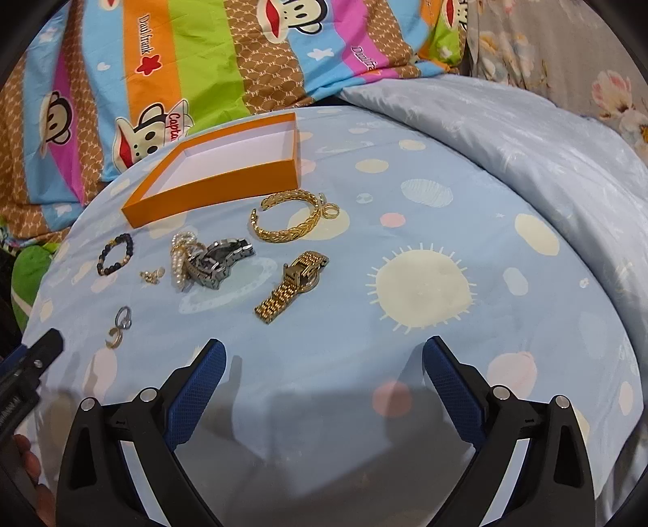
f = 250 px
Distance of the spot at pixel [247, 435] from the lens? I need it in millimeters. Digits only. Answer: 103
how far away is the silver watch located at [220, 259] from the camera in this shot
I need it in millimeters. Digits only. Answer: 169
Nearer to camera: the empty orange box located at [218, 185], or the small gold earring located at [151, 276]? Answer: small gold earring
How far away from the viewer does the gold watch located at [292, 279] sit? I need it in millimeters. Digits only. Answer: 151
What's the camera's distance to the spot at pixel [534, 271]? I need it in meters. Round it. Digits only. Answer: 0.14
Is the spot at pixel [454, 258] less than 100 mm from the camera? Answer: No
